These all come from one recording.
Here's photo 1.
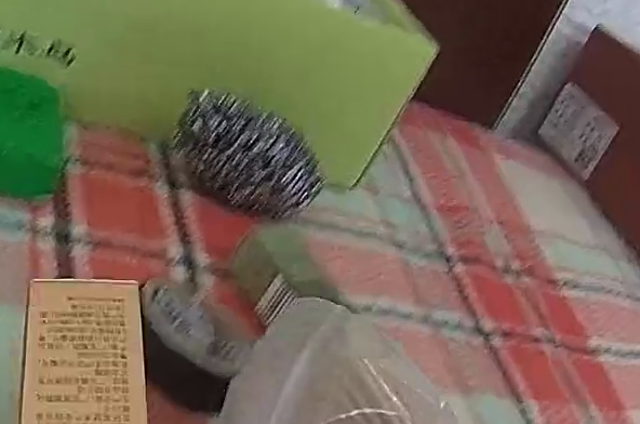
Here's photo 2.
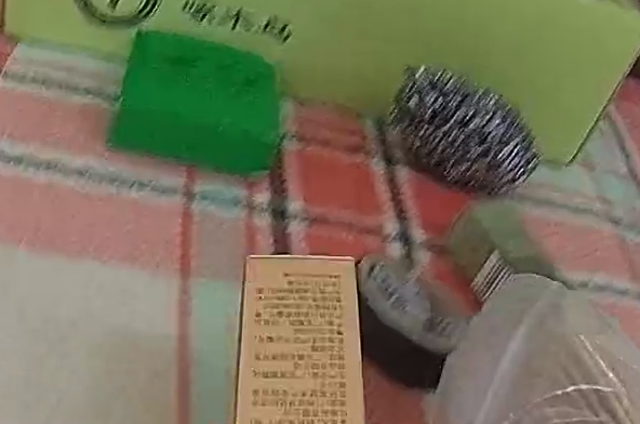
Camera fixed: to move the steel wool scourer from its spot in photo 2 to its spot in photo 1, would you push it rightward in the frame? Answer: No
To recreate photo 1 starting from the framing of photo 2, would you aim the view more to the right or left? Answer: Right
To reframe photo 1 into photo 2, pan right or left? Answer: Left
